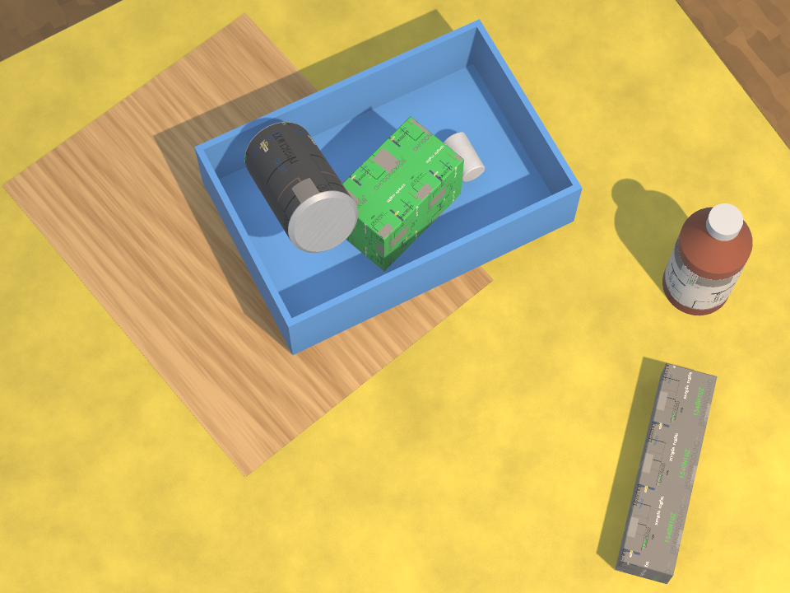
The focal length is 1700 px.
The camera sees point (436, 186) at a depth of 1.56 m.
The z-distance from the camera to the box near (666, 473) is 1.50 m.
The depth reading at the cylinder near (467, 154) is 1.63 m.
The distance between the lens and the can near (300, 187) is 1.48 m.
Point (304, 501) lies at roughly 1.53 m from the camera.
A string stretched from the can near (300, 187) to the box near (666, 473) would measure 0.41 m.
